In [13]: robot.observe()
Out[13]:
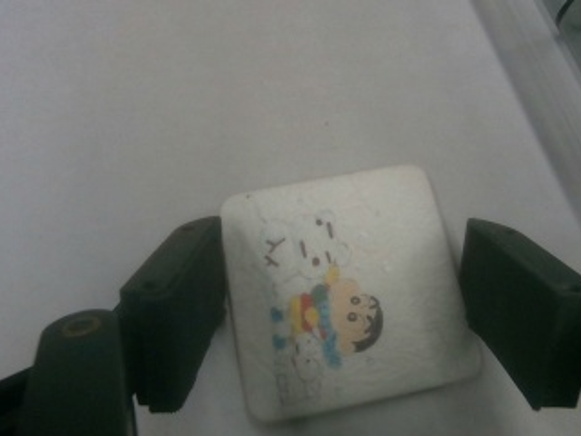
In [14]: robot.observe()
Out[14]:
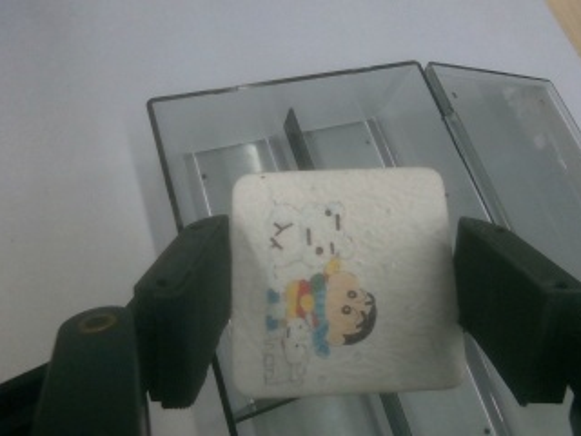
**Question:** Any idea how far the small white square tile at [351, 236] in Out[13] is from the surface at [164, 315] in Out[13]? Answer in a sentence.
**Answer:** A straight line from the small white square tile at [351, 236] in Out[13] to the surface at [164, 315] in Out[13] would be 0.044 metres long.

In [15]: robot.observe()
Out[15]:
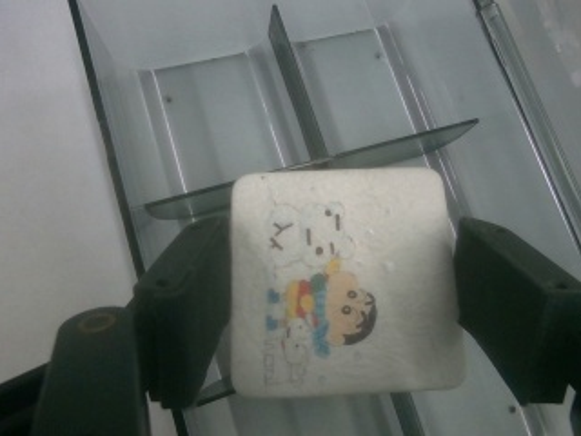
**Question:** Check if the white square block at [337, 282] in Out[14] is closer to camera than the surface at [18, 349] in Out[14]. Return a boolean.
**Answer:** True

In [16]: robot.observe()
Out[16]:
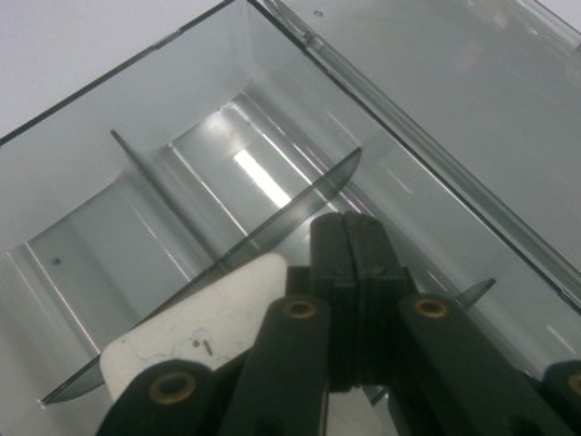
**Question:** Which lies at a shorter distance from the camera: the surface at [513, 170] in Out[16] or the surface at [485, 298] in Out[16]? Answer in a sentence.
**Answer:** Looking at the surface at [513, 170] in Out[16] and the surface at [485, 298] in Out[16], the camera sits closer to the surface at [485, 298] in Out[16].

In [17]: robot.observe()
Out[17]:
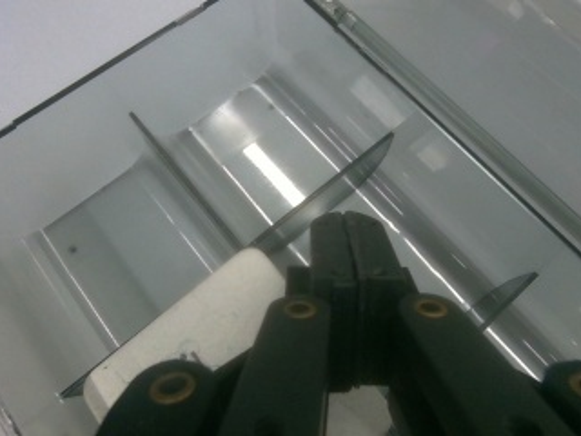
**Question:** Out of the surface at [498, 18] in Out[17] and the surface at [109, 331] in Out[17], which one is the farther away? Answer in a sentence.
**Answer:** Comparing the surface at [109, 331] in Out[17] and the surface at [498, 18] in Out[17], the more distant object is the surface at [498, 18] in Out[17].

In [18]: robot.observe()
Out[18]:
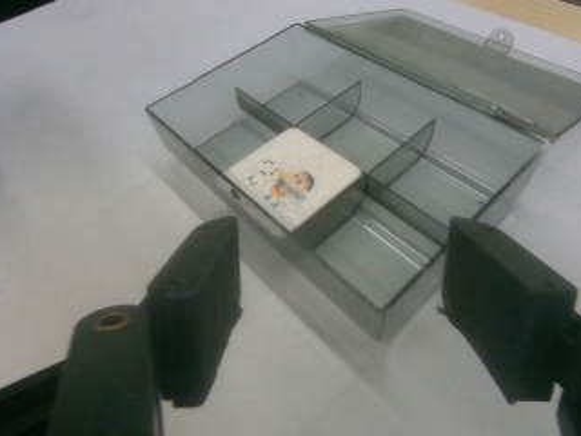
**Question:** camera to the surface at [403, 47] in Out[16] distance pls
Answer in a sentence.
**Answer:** The distance from the camera to the surface at [403, 47] in Out[16] is 0.176 metres.

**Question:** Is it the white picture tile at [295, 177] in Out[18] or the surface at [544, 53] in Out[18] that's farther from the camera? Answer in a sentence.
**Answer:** Of the two, the white picture tile at [295, 177] in Out[18] and the surface at [544, 53] in Out[18], the farther is the surface at [544, 53] in Out[18].

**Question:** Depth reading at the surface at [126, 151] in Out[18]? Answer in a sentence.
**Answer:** From the lens, the surface at [126, 151] in Out[18] is about 0.285 metres away.

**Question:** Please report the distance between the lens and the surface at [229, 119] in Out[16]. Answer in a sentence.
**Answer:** Relative to the camera, the surface at [229, 119] in Out[16] sits at a depth of 0.164 metres.

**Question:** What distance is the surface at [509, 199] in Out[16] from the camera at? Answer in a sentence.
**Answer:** Along the camera's viewing axis, the surface at [509, 199] in Out[16] is 0.154 metres out.

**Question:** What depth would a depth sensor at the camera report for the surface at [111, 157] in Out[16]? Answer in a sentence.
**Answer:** The picture puts the surface at [111, 157] in Out[16] at a depth of 0.146 metres.

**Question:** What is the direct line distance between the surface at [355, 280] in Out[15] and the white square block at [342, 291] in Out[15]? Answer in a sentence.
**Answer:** The real-world distance between the surface at [355, 280] in Out[15] and the white square block at [342, 291] in Out[15] is approximately 0.004 metres.

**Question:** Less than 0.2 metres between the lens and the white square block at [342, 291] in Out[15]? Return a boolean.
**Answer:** True

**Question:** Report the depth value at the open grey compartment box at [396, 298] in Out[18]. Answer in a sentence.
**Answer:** Relative to the camera, the open grey compartment box at [396, 298] in Out[18] sits at a depth of 0.146 metres.

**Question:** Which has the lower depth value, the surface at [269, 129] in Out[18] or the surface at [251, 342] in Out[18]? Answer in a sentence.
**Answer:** Comparing the surface at [269, 129] in Out[18] with the surface at [251, 342] in Out[18], the nearer to the camera is the surface at [251, 342] in Out[18].

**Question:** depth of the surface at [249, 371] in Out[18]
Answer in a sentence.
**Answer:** The distance between the lens and the surface at [249, 371] in Out[18] is 0.183 metres.

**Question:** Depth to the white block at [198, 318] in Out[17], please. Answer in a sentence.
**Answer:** The distance between the lens and the white block at [198, 318] in Out[17] is 0.105 metres.

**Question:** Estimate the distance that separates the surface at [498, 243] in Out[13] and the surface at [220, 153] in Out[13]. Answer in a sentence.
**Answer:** Going straight from the surface at [498, 243] in Out[13] to the surface at [220, 153] in Out[13] covers 0.080 metres.

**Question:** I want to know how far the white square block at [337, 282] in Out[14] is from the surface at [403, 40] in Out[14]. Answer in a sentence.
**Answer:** Going straight from the white square block at [337, 282] in Out[14] to the surface at [403, 40] in Out[14] covers 0.211 metres.

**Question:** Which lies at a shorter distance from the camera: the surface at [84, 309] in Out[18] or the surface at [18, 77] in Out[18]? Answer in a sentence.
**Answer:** In the depth comparison of the surface at [84, 309] in Out[18] and the surface at [18, 77] in Out[18], the closer one is the surface at [84, 309] in Out[18].

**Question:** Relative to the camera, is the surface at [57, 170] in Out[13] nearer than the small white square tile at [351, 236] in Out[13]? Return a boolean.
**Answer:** False

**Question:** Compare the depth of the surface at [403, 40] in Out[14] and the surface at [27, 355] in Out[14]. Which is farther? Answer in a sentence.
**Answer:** Between the surface at [27, 355] in Out[14] and the surface at [403, 40] in Out[14], the one that lies farther from the camera is the surface at [403, 40] in Out[14].

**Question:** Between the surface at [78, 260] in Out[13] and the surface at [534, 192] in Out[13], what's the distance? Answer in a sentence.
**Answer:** The straight-line distance between the surface at [78, 260] in Out[13] and the surface at [534, 192] in Out[13] is 0.132 metres.

